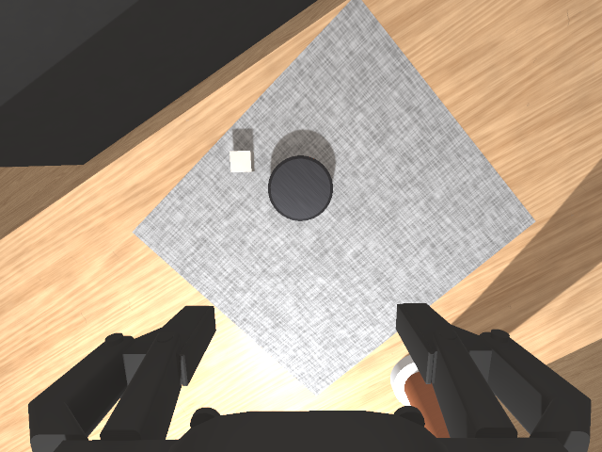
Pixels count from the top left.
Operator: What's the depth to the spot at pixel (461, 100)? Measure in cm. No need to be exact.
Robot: That's 38 centimeters.
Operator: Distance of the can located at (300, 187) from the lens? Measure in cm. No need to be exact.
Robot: It's roughly 37 centimeters from the lens.
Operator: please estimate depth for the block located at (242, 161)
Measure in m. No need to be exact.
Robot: Maybe 0.37 meters.
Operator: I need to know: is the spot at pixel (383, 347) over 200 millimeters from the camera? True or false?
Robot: True
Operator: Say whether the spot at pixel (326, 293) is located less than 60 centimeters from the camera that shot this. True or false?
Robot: True
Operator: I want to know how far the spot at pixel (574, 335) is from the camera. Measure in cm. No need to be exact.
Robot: It's roughly 46 centimeters from the lens.
